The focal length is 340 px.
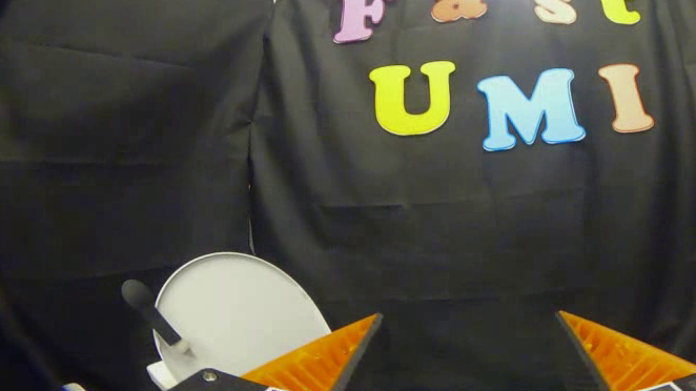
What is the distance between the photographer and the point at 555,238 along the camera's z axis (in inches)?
37.51

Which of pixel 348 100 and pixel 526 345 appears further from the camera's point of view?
pixel 348 100

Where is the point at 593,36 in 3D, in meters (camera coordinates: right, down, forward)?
(0.872, -0.711, 0.925)

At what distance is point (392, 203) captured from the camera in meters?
1.195

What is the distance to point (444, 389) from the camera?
3.691 ft

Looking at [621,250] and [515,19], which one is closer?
[621,250]

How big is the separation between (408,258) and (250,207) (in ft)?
2.128

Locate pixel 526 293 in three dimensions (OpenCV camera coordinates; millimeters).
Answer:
(561, 390, 989)

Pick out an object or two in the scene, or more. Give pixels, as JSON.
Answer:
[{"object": "toilet lid", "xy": [240, 308]}, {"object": "rounded knob", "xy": [150, 313]}]

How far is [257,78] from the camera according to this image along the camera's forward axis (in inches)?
55.60

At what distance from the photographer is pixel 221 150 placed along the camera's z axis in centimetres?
125.2

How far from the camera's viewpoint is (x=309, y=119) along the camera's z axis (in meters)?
1.323

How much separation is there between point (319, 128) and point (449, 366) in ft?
3.728

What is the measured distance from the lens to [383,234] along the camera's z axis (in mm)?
1203

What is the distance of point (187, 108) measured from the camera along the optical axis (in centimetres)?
113.2

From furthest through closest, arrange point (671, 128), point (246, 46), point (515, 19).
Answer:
1. point (246, 46)
2. point (515, 19)
3. point (671, 128)

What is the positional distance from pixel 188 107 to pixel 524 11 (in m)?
1.356

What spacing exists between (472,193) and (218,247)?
927 mm
